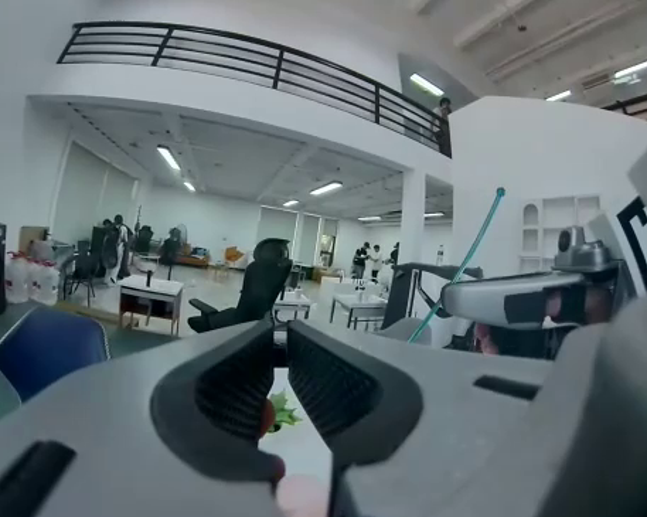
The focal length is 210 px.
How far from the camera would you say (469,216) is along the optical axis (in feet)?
9.73

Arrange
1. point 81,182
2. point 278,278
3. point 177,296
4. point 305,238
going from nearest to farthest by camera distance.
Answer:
point 278,278 → point 177,296 → point 81,182 → point 305,238

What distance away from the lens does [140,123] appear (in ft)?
6.34

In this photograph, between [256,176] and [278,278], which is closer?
[278,278]

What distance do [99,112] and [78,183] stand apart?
1475mm

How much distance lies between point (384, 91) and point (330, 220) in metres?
3.48

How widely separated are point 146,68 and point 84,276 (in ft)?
9.76

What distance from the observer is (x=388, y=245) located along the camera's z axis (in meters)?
5.82

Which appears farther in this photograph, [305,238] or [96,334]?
[305,238]

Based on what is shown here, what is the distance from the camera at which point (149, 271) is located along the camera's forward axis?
159.9cm

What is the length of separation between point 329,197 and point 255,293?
4271 mm

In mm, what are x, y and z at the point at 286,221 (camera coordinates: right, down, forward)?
(-962, -970, 5546)

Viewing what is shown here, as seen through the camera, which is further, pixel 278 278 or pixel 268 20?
pixel 268 20

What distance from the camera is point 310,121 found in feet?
6.60

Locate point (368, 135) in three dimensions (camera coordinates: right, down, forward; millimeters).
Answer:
(604, -1457, 2344)

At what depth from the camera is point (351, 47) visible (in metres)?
2.40

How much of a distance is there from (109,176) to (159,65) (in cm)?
318.0

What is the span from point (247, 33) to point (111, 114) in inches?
88.52

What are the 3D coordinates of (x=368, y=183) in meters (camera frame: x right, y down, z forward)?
(0.946, -1.472, 4.154)

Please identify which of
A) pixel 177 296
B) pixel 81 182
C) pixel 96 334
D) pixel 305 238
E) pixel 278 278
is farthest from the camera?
pixel 305 238

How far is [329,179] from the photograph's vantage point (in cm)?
411.0

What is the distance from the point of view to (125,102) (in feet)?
3.92

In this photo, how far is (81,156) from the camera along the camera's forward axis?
186.8cm
